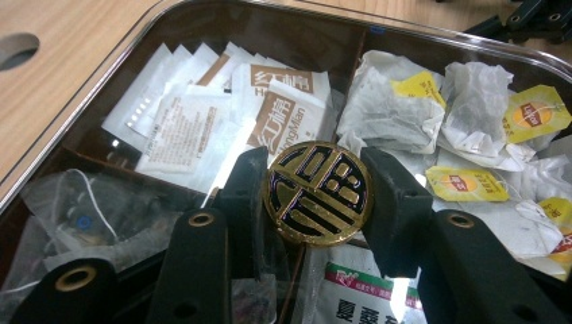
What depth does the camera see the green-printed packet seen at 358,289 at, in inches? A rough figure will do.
approx. 5 inches
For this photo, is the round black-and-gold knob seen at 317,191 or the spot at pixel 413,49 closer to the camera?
the round black-and-gold knob seen at 317,191
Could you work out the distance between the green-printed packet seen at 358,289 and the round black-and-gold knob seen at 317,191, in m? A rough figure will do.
approx. 0.06 meters
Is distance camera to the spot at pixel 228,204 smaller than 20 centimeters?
yep
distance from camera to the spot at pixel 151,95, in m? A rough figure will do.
approx. 0.18 meters
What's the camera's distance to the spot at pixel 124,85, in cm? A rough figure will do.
approx. 17 centimeters
